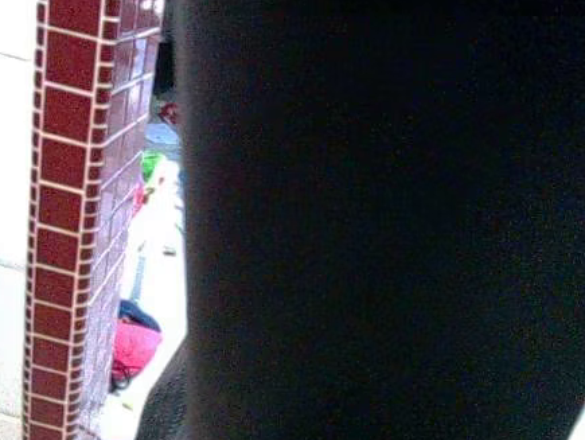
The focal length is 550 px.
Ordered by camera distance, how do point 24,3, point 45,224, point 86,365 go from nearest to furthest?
point 24,3, point 45,224, point 86,365

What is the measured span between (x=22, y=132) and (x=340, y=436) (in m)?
0.498

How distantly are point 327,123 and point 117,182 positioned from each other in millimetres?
552

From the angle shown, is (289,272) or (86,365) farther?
(86,365)

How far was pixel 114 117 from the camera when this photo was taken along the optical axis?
50.4 centimetres

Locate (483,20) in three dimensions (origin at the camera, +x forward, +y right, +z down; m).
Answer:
(0.067, 0.022, -0.023)

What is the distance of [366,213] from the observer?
68 mm

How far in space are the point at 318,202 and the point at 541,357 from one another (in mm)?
36

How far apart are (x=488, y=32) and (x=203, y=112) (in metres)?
0.035

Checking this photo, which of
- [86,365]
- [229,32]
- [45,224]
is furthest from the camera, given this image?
[86,365]

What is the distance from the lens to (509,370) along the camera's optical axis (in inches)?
2.84

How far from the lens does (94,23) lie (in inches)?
17.18

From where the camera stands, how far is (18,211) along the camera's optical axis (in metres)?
0.523

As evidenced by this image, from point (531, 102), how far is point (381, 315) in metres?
0.031

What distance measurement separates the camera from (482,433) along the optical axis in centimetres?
7.3

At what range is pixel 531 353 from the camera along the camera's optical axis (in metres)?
0.073

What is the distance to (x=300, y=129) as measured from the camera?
67 millimetres

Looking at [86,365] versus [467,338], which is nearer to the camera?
[467,338]

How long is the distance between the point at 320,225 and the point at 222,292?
0.015m

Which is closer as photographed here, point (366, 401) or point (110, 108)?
point (366, 401)

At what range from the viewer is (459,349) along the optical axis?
0.071 metres

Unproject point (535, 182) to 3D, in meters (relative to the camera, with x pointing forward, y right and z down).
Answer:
(0.069, 0.029, -0.004)

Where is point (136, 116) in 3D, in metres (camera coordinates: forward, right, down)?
(0.588, -0.171, -0.113)
